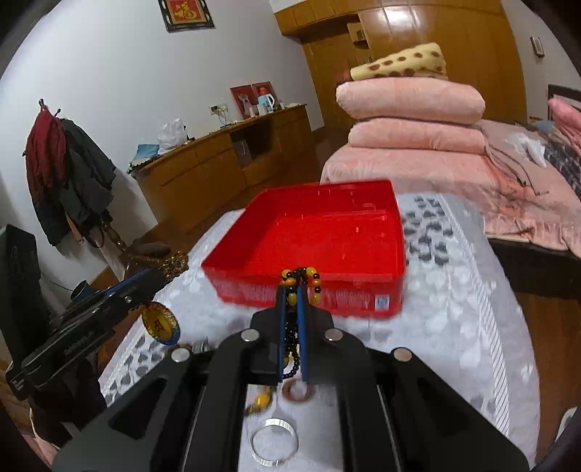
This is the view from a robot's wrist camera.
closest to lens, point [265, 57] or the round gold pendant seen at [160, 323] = the round gold pendant seen at [160, 323]
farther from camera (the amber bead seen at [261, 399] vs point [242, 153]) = point [242, 153]
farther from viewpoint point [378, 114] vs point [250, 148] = point [250, 148]
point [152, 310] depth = 14.8 cm
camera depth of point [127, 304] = 11.9 cm
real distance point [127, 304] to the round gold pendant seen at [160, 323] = 4.0 cm
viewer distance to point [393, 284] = 18.7 cm
